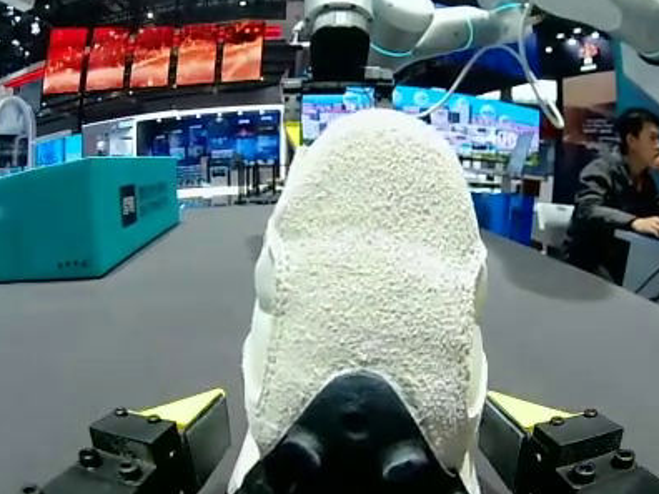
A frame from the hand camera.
**Question:** Depth comparison between the surface at (440, 311) and the surface at (277, 70): which is farther? Tell me briefly.
**Answer:** The surface at (277, 70) is farther.

**Question:** Which is at less depth: the surface at (403, 300) or the surface at (649, 388)? Tell me briefly.
**Answer:** That would be the surface at (403, 300).

**Question:** If I'm looking through this camera, how far away is the surface at (365, 207)? Tell me briefly.
**Answer:** The depth is 0.068 metres.

**Question:** please estimate depth for the surface at (280, 286)
Tell me briefly.
**Answer:** About 0.070 metres from the camera.

**Question:** What depth does the camera see the surface at (260, 90) at? Tell me briefly.
**Answer:** Roughly 5.363 metres.

**Question:** If you measured straight from the surface at (277, 70) to the surface at (260, 90) with a ruler, what would you get? Tell me briefly.
**Answer:** Roughly 0.432 metres.

